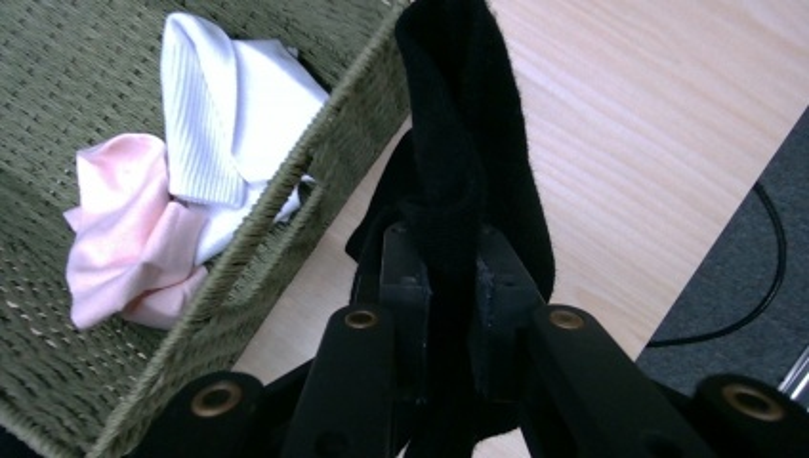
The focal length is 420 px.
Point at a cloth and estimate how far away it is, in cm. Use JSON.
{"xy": [136, 279], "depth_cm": 24.8}
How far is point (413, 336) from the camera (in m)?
0.080
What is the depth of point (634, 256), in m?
0.284
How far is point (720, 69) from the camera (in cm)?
28.5
